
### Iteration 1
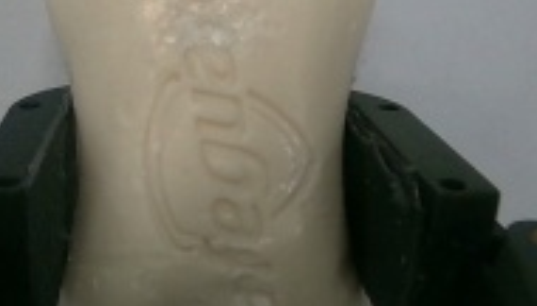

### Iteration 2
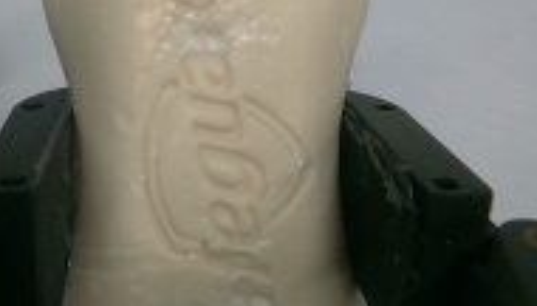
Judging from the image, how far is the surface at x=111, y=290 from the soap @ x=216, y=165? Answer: 2.0 cm
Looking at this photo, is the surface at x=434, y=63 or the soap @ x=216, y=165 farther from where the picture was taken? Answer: the surface at x=434, y=63
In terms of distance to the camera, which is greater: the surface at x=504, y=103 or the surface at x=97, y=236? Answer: the surface at x=504, y=103
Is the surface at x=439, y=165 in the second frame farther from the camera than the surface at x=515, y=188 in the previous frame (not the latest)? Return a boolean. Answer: false
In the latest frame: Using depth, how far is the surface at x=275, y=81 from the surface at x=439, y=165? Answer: 2.2 cm
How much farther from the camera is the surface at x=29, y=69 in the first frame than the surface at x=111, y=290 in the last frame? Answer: 3.4 cm
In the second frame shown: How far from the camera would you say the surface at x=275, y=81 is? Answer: 7.7 cm
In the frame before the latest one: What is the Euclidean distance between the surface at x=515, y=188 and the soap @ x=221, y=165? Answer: 6.8 cm
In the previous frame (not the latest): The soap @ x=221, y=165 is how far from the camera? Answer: 8.0 cm
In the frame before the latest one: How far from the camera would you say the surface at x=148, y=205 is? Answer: 7.9 cm
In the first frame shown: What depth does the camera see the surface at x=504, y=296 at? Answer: 7.2 cm
